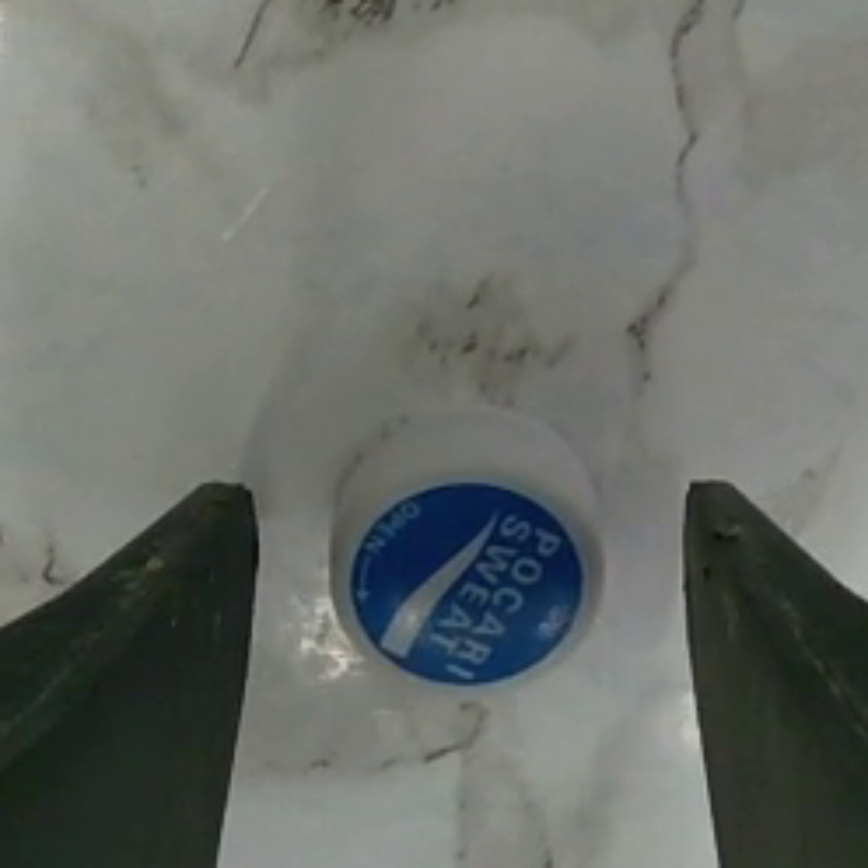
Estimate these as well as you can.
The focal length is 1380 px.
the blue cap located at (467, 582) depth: 13.3 cm
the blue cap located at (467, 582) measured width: 2.3 cm
